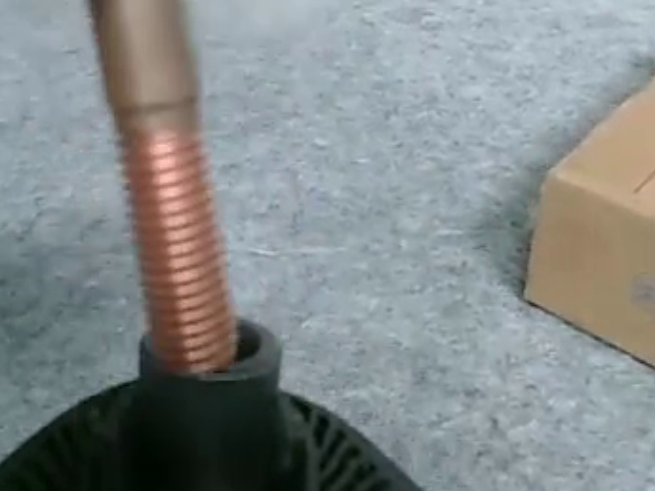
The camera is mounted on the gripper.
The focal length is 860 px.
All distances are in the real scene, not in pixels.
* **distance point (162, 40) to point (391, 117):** 11.4 in
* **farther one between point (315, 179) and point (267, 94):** point (267, 94)
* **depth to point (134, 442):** 4.3 in
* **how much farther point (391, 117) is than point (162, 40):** 11.2 in
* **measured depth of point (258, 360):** 4.2 in
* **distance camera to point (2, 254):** 12.2 in
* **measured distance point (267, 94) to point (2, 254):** 5.6 in
